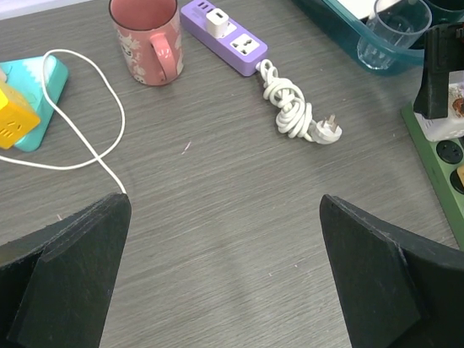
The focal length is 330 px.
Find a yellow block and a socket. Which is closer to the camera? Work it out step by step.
Yellow block: at (10, 117), depth ≈ 39.0 cm
Socket: at (250, 51), depth ≈ 49.4 cm
Compare the depths: 39.0 < 49.4
Answer: yellow block
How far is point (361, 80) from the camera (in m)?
0.53
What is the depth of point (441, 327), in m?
0.07
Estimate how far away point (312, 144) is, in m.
0.48
